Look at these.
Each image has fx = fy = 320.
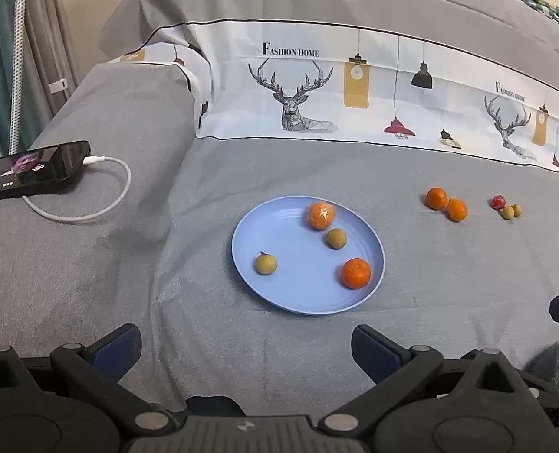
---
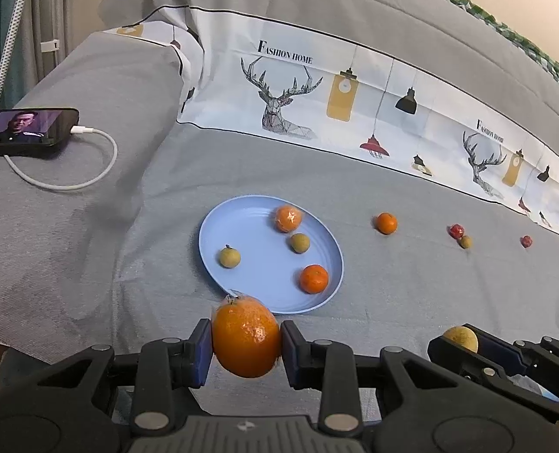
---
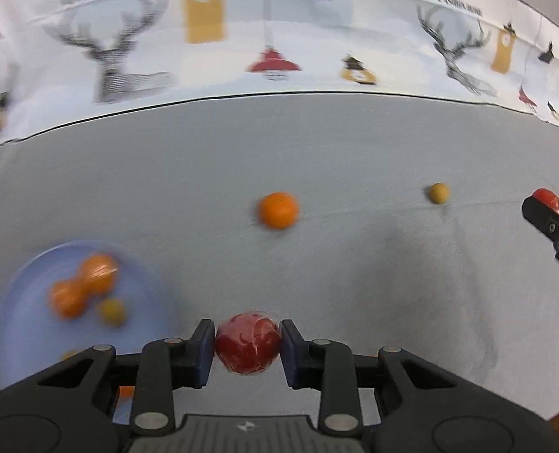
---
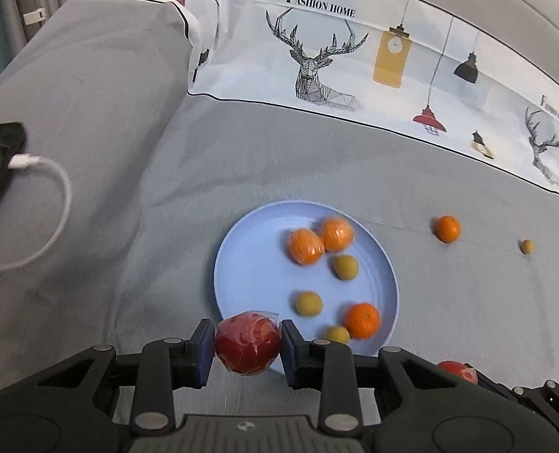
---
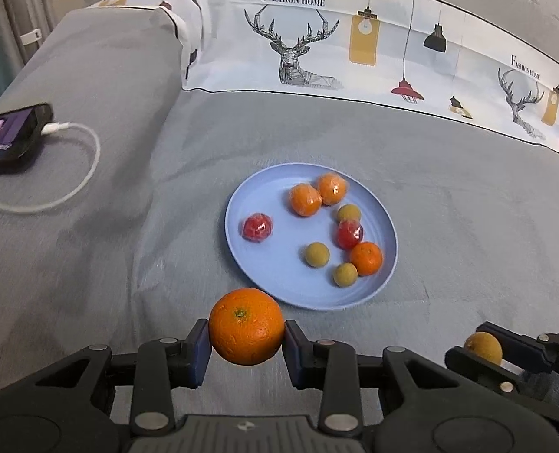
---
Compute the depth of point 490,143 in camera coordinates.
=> About 57.5 centimeters
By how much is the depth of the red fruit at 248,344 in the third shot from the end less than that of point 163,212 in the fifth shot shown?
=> 23.5 centimeters
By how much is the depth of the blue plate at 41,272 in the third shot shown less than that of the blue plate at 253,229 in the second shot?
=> 20.2 centimeters
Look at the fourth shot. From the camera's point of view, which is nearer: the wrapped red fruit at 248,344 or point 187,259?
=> The wrapped red fruit at 248,344
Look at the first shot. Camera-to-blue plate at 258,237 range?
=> About 43.5 centimeters
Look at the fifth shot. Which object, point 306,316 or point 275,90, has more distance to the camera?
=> Point 275,90
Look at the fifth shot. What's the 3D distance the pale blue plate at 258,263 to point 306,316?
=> About 7.4 centimeters
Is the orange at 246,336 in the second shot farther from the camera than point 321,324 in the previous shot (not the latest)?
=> No
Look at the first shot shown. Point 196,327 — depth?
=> About 33.7 centimeters
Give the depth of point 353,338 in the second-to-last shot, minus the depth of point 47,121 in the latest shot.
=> 10.6 centimeters
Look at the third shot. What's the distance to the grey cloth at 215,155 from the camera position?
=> About 37.1 centimeters
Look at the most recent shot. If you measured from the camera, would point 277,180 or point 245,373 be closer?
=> Point 245,373
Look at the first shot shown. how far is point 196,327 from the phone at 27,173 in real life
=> About 25.2 centimeters
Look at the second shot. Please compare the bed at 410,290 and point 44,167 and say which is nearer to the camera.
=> Point 44,167
